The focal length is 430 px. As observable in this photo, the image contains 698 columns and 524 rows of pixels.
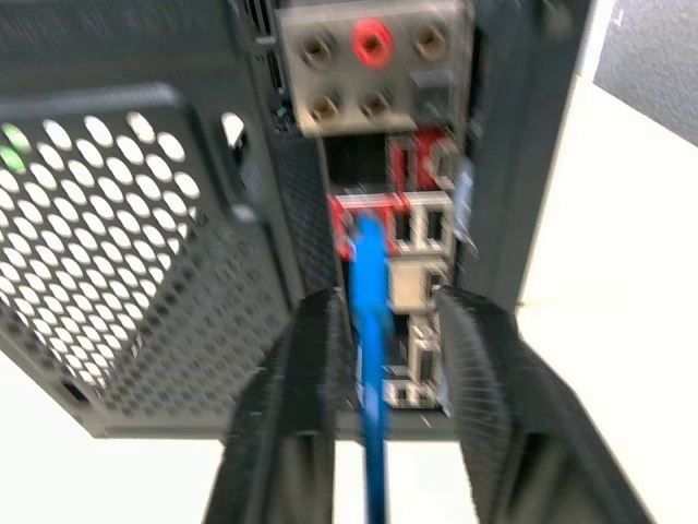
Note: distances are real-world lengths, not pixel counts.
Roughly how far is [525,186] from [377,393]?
2.71 inches

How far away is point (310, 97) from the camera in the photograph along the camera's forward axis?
0.331 ft

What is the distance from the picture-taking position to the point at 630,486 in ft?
0.183

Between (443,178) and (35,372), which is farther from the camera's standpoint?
(35,372)

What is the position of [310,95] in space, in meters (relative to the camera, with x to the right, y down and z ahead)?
(-0.008, -0.039, 0.100)

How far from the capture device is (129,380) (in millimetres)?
177

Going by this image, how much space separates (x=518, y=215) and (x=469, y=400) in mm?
68

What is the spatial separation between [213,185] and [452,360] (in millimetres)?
71

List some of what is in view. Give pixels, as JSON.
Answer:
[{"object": "blue cable", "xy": [370, 286]}]

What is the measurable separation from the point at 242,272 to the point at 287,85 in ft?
0.182

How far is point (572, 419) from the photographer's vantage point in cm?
6.1

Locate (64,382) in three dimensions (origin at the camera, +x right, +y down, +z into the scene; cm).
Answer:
(-12.0, 5.2, 18.4)

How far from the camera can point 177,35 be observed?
0.084 meters

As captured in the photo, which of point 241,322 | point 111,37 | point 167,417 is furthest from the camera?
point 167,417

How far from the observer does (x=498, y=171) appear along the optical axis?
114mm

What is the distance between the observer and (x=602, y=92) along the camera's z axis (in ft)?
1.576

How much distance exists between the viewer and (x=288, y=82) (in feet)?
0.327

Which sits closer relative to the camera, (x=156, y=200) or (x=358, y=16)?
(x=358, y=16)
